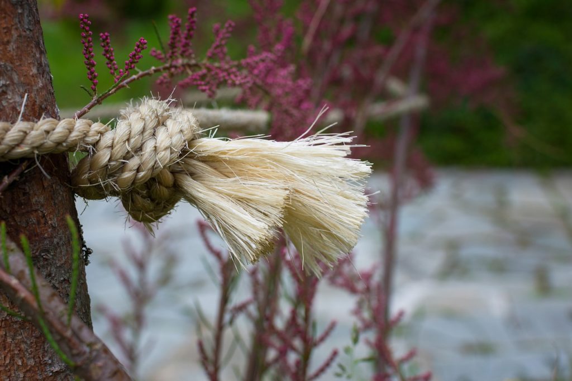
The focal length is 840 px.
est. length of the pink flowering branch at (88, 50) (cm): 3.6
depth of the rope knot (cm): 36.9
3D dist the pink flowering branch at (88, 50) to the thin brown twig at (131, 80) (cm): 2.5
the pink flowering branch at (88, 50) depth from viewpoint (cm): 36.8
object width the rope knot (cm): 5.4
